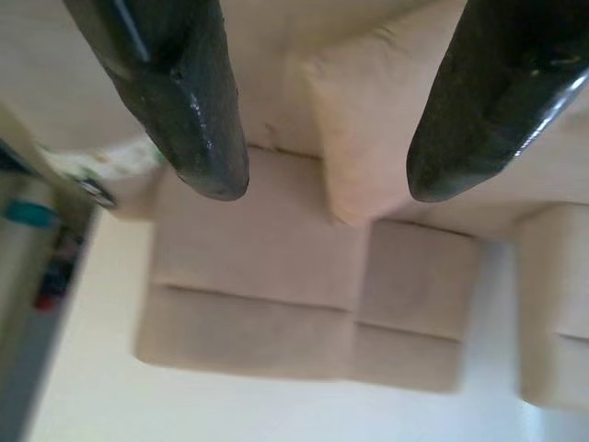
Out of the spot at (385, 29) and the spot at (309, 211), closest to the camera is the spot at (385, 29).
The Euclidean distance from the spot at (295, 237) to the spot at (236, 117) measures 0.88 m.
Measured from the camera, the spot at (3, 66) is 0.54 m away.
Of the spot at (236, 117) and the spot at (295, 237), nearest the camera position is the spot at (236, 117).
The distance between the lens and the spot at (560, 369) is 1.01 m.
From the lens, the spot at (190, 366) is about 0.93 m away.
